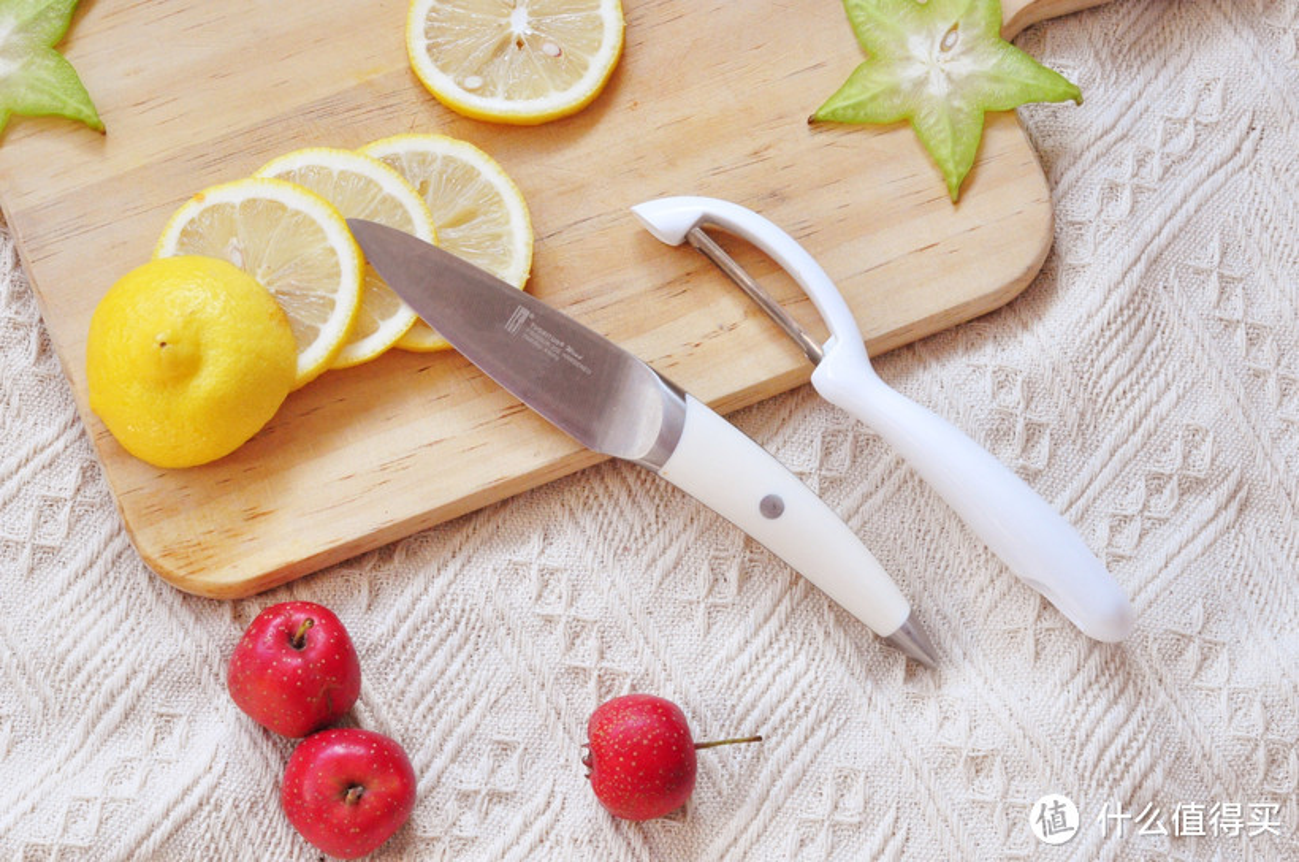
How far does the camera sit from the paring knife in mm? A rough figure will do.
=> 542
How far does the camera sit from the red crab apple @ (642, 756) in mm? A rough figure will do.
=> 525
How far does the camera sit from the vegetable peeler in mm? A rough figure will do.
=> 536
How far does the camera sit from the surface at (716, 305) in mm? A rough figure will do.
=> 564
How far does the camera sit from the surface at (366, 24) in mm? A rough figure will do.
=> 574
How far does the camera sit from the surface at (1242, 263) in mm? A rough figure will do.
=> 586
At what distance from the camera does the surface at (171, 121) appear in mm? A rough figure will do.
=> 565
